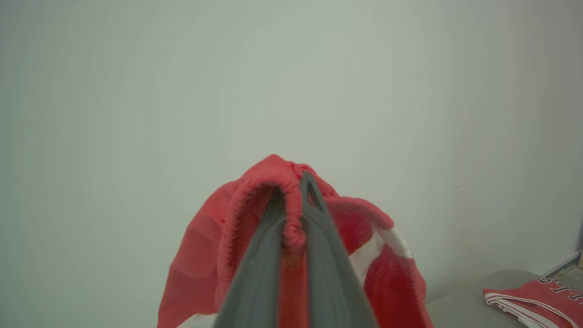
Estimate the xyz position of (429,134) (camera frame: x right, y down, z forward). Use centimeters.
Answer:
(35.4, -10.1, 55.9)

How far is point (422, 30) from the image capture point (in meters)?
0.51

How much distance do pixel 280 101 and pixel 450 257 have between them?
0.67 meters

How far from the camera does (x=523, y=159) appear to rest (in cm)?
69.1

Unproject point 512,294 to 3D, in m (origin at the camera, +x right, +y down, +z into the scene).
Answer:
(0.461, 0.255, 0.431)

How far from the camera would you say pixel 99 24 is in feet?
1.14

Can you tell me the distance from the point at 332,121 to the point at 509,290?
53.2cm

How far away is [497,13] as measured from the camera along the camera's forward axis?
1.846ft

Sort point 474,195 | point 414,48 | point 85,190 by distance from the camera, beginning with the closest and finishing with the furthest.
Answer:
point 85,190 → point 414,48 → point 474,195

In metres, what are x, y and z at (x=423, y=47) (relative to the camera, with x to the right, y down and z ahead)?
(0.316, -0.303, 0.514)

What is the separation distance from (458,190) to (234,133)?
24.93 inches

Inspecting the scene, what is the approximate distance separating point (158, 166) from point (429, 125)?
2.044 feet

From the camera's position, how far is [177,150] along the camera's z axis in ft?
1.31

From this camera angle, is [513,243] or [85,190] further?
[513,243]

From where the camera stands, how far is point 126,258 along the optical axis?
393 mm

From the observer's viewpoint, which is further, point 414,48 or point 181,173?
point 414,48

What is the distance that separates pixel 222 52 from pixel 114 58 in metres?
0.18

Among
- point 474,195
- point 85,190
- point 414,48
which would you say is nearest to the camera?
point 85,190

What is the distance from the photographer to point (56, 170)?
0.35m

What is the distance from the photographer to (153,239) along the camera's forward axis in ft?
1.32

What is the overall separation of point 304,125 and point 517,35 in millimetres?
717

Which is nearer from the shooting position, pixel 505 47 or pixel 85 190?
pixel 85 190

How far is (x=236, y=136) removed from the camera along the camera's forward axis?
42.5cm
